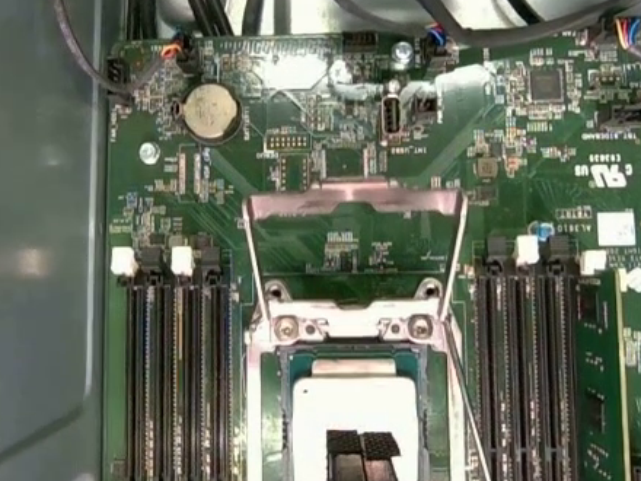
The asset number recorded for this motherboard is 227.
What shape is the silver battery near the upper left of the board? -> Round, like a coin
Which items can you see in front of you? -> Motherboard, processor, metal socket frame, memory slots, coin battery, screws, cables
distance from camera to pixel 411,416? -> In camera coordinates, pixel 411,416 has a depth of 7.8 inches.
Give me the depth of the point near 353,200. -> Looking through the camera, the point near 353,200 is about 8.1 inches away.
How far does pixel 363,212 lie from the point of view of this shot? -> Pixel 363,212 has a depth from the camera of 8.2 inches.
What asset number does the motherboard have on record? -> 227
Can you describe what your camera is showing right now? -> I'm looking down at a green computer motherboard mounted in a grey metal case. A processor socket with its metal frame raised is in the lower middle, with rows of memory slots on both sides. My dark gripper tips are visible at the bottom, over the processor.
What's the camera depth reading for pixel 315,31? -> The distance between the lens and pixel 315,31 is 8.9 inches.
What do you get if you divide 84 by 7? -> 12
